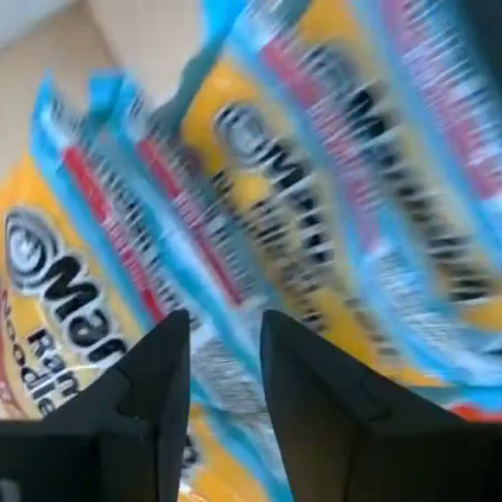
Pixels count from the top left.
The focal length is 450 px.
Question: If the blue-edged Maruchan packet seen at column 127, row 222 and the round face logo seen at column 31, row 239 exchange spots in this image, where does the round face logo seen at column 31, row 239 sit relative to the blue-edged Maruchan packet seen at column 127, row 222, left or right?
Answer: Right

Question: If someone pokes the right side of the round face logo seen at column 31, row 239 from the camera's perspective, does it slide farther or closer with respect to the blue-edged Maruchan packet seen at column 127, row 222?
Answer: Farther

